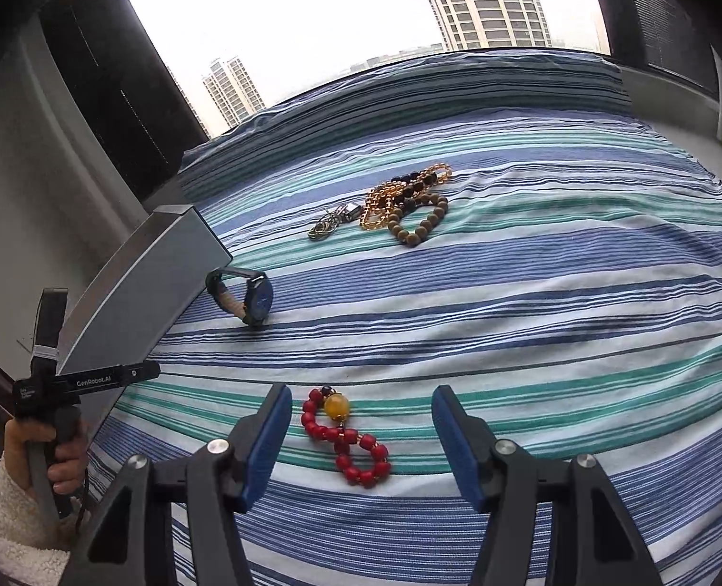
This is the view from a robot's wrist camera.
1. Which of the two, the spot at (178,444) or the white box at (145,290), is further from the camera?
white box at (145,290)
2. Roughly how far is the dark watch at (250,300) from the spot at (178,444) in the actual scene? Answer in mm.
154
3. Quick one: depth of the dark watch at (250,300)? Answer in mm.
248
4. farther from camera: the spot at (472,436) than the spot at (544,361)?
No
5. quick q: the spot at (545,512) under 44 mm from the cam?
No
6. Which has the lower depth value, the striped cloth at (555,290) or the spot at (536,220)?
striped cloth at (555,290)
